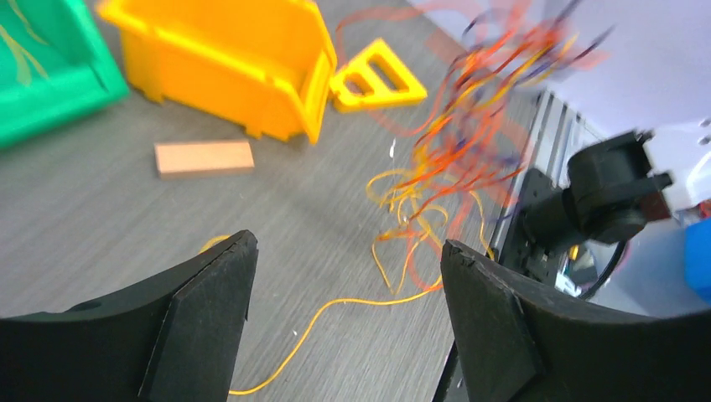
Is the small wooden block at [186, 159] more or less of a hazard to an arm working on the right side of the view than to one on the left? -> less
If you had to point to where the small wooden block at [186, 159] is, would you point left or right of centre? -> left
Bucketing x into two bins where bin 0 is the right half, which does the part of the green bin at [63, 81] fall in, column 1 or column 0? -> column 1
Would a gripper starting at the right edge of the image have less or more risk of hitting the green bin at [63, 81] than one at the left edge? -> less
